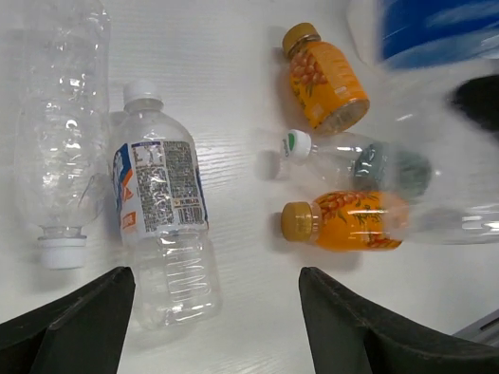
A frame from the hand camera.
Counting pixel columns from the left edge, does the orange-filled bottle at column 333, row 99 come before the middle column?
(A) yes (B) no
B
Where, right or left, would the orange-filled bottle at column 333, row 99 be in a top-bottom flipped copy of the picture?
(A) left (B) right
B
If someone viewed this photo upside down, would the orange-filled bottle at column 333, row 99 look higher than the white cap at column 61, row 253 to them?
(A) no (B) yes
A
